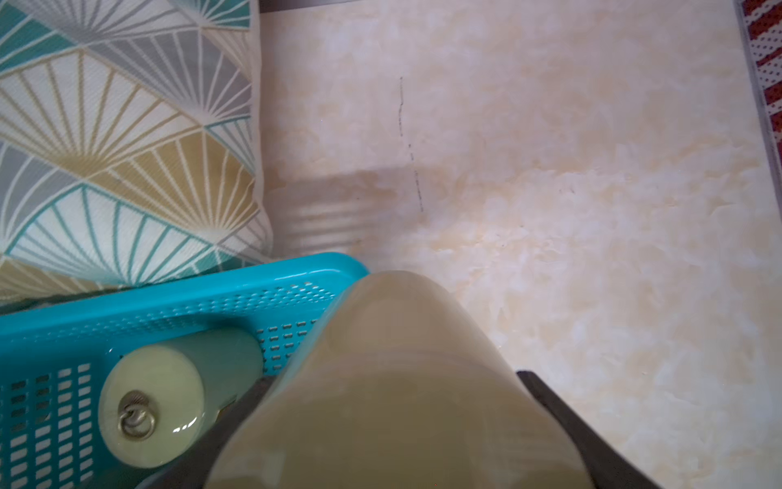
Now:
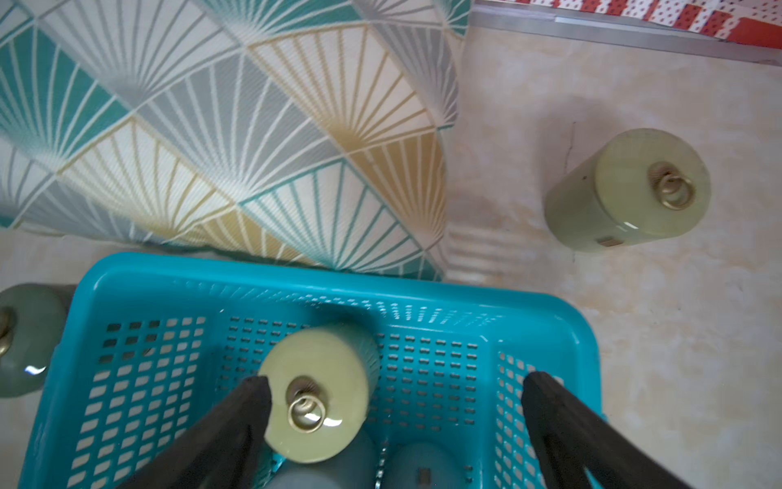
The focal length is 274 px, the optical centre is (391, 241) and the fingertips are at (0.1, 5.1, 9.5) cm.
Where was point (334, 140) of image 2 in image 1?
[66, 169]
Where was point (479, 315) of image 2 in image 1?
[297, 288]
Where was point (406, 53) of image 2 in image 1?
[143, 65]
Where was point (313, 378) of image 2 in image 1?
[141, 391]
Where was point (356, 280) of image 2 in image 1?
[155, 291]
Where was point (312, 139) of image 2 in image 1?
[41, 175]
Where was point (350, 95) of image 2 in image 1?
[75, 122]
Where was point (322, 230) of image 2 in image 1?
[88, 256]
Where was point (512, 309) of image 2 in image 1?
[306, 274]
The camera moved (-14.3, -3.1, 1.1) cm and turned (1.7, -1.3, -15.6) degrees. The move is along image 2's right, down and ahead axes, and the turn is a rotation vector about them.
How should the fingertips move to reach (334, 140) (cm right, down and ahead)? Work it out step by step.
In image 1: (66, 169)
Lens distortion: small
Corrected for the turn = (66, 169) rotated by (-1.7, 1.3, 15.6) degrees = (113, 99)
Shift in x = 113 − 334 = -221 px
Pixels from centre = 113 − 391 = -278 px
Depth = (focal length × move right − pixels from centre × move ahead) / shift = (274 × (-14.3) − (-278) × 1.1) / (-221) = (-3918.2 − (-305.8)) / (-221) = -3612.4 / (-221) = 16.3 cm
Right of the camera ≈ -3.4 cm
Down from the camera ≈ -5.6 cm
From the fingertips = (right, down, depth) − fingertips = (-3.4, -5.6, 16.3) − (0.1, 5.1, 9.5) = (-3.5, -10.7, 6.8) cm
Is that point where the fingertips would close? no
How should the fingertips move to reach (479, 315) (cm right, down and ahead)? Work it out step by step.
In image 1: (297, 288)
Lens distortion: small
Corrected for the turn = (297, 288) rotated by (-1.7, 1.3, 15.6) degrees = (293, 270)
Shift in x = 293 − 479 = -186 px
Pixels from centre = 293 − 391 = -98 px
Depth = (focal length × move right − pixels from centre × move ahead) / shift = (274 × (-14.3) − (-98) × 1.1) / (-186) = (-3918.2 − (-107.8)) / (-186) = -3810.4 / (-186) = 20.5 cm
Right of the camera ≈ 6.6 cm
Down from the camera ≈ 5.2 cm
From the fingertips = (right, down, depth) − fingertips = (6.6, 5.2, 20.5) − (0.1, 5.1, 9.5) = (6.5, 0.1, 11.0) cm
Is that point where the fingertips would close? no
